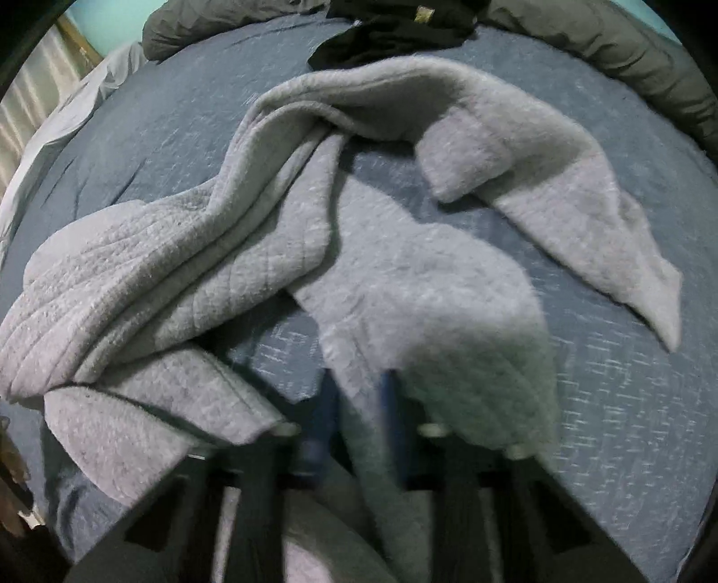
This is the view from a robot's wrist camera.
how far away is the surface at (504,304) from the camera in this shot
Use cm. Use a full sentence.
Along the camera's viewing axis, the surface at (504,304) is 11.8cm out.
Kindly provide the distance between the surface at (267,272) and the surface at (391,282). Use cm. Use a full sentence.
The 3D distance between the surface at (267,272) and the surface at (391,282) comes to 6.0cm.
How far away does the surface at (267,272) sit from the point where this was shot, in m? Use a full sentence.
The camera sees the surface at (267,272) at a depth of 0.126m.
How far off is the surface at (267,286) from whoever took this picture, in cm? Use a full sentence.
The surface at (267,286) has a depth from the camera of 12.8cm.
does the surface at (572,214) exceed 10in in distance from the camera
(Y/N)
N
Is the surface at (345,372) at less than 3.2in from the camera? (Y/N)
N
